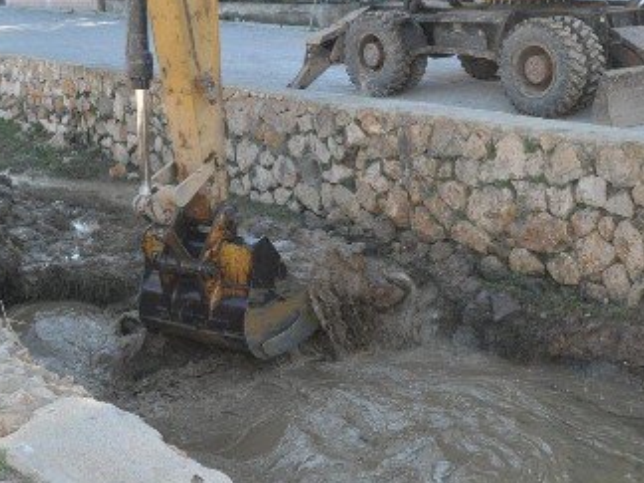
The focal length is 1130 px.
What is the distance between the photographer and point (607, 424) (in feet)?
21.0

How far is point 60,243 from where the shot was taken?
31.7 ft

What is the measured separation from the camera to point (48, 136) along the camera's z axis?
13311mm

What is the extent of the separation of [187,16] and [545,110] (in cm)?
339

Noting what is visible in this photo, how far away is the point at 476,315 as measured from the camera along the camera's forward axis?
772 cm

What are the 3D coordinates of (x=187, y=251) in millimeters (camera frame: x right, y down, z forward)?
(-825, 61, 6951)

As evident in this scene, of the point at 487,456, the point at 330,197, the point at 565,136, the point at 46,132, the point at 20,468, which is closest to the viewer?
the point at 20,468

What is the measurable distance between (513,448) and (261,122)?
4.70 m

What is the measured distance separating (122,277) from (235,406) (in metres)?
2.42

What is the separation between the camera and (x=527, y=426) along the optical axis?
20.8 feet

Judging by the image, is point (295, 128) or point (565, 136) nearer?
point (565, 136)

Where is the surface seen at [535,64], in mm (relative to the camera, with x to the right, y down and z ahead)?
(1751, -1449, 9179)

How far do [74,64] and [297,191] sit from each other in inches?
180

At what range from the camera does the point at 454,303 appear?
25.9 ft

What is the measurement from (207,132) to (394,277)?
72.3 inches

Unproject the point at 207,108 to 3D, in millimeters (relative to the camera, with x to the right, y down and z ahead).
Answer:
(-717, -837, 7088)

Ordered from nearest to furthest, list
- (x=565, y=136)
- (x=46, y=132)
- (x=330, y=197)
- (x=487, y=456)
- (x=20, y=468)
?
(x=20, y=468)
(x=487, y=456)
(x=565, y=136)
(x=330, y=197)
(x=46, y=132)

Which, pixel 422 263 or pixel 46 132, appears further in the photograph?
pixel 46 132

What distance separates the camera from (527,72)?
9243 mm

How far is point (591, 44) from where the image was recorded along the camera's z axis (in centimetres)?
898

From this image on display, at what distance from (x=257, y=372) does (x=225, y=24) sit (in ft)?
50.2

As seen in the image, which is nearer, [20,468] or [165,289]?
[20,468]

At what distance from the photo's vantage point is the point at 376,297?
788 centimetres
